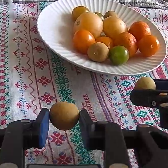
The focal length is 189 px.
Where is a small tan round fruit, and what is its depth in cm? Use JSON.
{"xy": [64, 115], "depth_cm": 14.4}
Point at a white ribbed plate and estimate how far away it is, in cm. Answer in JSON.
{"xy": [51, 38], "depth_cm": 26.2}
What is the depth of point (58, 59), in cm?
27.1
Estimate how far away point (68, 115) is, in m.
0.144
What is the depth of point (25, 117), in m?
0.203
